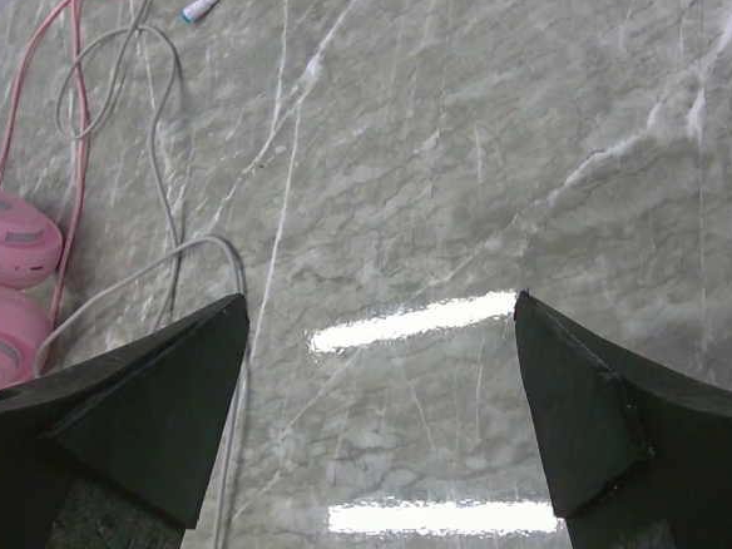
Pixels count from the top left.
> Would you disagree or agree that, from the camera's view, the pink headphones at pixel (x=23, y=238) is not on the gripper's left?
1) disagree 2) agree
1
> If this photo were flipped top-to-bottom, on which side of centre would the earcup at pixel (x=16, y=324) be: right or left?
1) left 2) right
1
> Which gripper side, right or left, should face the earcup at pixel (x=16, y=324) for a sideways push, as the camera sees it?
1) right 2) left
2
